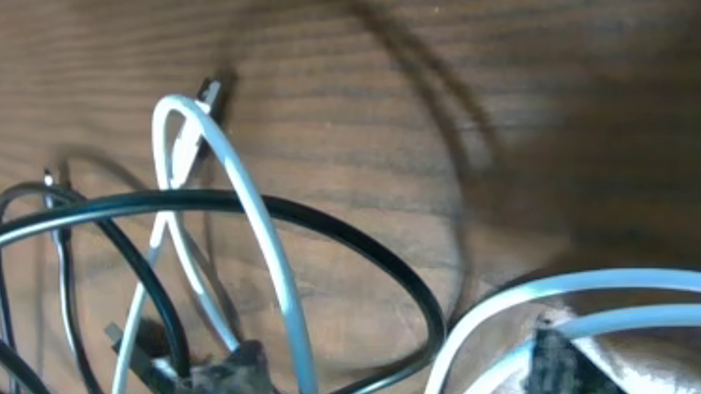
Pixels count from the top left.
Camera-to-point (621, 106) range?
90 mm from the camera.
Camera-to-point (130, 34) range?
176 mm from the camera.
Camera-to-point (671, 106) range?
86 mm from the camera.
Camera-to-point (441, 27) range?
108 mm from the camera.
Camera-to-point (178, 74) range?
164 mm from the camera.
Camera-to-point (505, 109) range?
104 mm from the camera.
Give me the depth of point (149, 64).
Maybe 173 mm.
